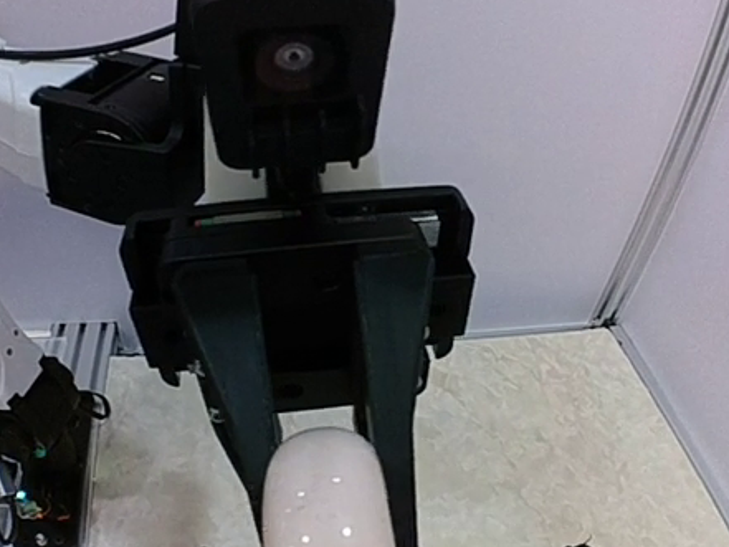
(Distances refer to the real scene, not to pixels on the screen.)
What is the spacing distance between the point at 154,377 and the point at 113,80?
46.1 cm

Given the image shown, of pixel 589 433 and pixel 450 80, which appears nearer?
pixel 450 80

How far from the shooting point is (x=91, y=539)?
45.9cm

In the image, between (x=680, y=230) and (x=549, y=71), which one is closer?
(x=549, y=71)

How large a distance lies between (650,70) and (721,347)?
358 millimetres

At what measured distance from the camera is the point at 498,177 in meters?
0.65

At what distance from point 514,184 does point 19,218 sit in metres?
0.59

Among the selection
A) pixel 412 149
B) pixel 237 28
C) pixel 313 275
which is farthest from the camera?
pixel 412 149

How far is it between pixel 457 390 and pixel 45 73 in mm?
568

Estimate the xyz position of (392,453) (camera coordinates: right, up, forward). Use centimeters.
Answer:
(0.6, -3.8, 11.5)

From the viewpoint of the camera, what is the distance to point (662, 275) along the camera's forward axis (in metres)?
0.73

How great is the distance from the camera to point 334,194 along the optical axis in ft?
0.54

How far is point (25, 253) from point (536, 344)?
0.68m

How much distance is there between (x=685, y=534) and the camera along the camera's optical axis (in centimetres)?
52.5

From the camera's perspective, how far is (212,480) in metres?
0.54

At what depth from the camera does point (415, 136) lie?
597 mm

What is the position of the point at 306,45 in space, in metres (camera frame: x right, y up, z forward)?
(-0.011, 0.041, 0.097)

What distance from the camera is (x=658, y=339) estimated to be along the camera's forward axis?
2.406 ft

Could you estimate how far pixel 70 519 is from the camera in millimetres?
459

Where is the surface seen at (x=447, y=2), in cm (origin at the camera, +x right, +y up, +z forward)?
(7.9, 26.6, 50.6)

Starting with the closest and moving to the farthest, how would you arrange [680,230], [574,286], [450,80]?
1. [450,80]
2. [680,230]
3. [574,286]

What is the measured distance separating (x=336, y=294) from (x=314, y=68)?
6.6 cm

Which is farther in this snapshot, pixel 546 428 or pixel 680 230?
pixel 680 230
